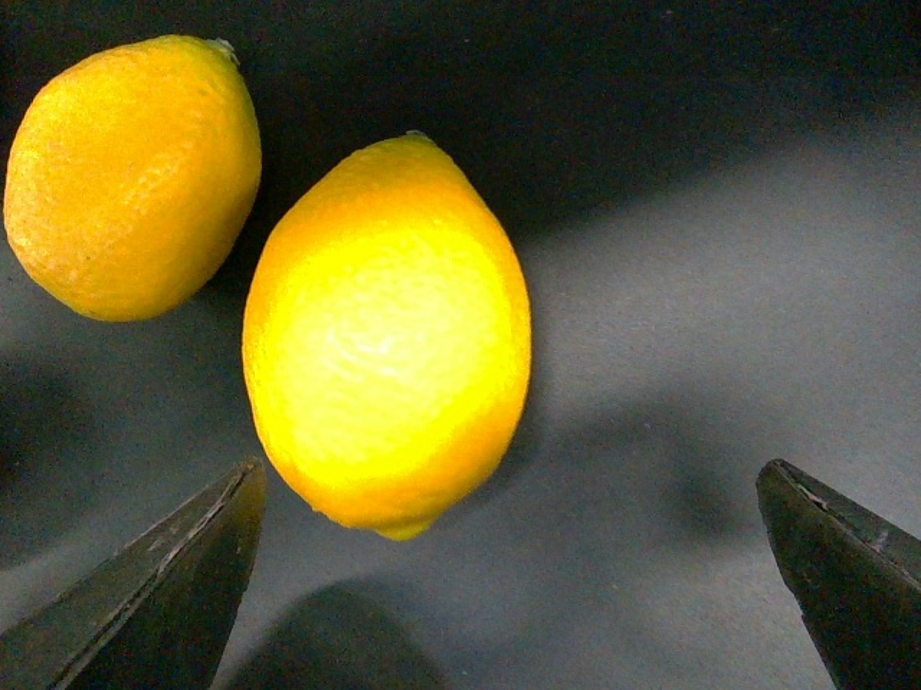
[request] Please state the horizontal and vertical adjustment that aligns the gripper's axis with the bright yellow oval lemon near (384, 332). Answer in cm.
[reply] 2.2 to the left / 2.1 up
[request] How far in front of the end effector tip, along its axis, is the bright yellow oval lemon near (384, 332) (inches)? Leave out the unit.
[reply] 0.6
